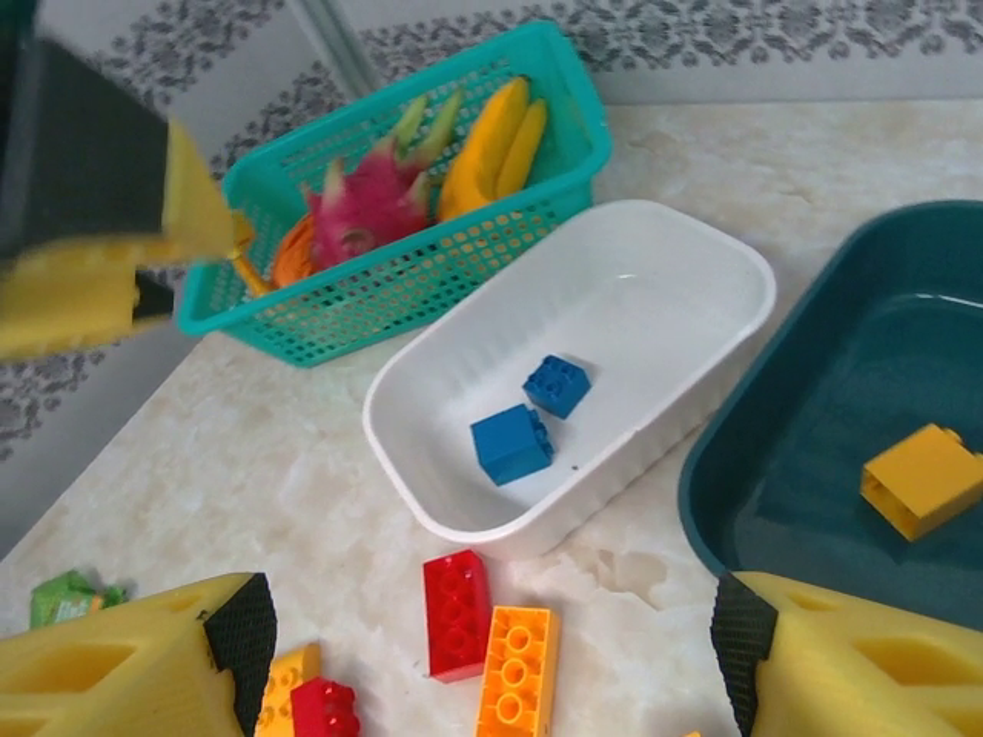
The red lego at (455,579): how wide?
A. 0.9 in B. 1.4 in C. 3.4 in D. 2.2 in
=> B. 1.4 in
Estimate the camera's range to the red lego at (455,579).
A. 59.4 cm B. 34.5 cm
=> B. 34.5 cm
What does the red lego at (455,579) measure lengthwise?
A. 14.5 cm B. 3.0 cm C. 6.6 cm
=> C. 6.6 cm
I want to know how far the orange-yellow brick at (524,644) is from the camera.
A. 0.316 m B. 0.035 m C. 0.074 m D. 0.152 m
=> A. 0.316 m
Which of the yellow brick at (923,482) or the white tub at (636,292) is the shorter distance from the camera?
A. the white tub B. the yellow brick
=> B. the yellow brick
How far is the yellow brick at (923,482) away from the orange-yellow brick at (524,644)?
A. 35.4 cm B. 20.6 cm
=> B. 20.6 cm
